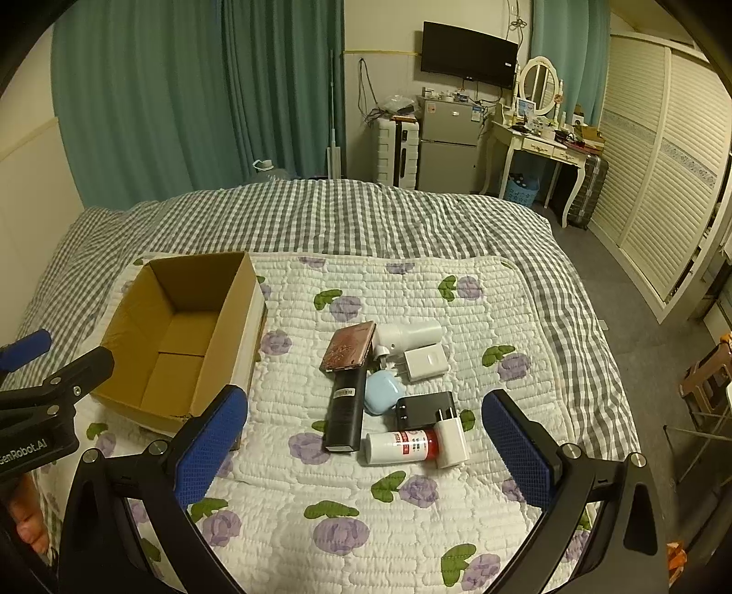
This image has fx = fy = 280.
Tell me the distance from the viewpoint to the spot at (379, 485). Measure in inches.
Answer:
10.0 in
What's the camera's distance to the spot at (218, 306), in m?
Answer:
0.388 m
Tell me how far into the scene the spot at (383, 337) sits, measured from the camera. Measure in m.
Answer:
0.350 m
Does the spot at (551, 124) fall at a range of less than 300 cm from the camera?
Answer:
yes
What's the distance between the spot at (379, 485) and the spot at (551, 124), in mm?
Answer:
2502 mm
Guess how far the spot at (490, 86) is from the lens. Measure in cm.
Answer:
149.2 cm
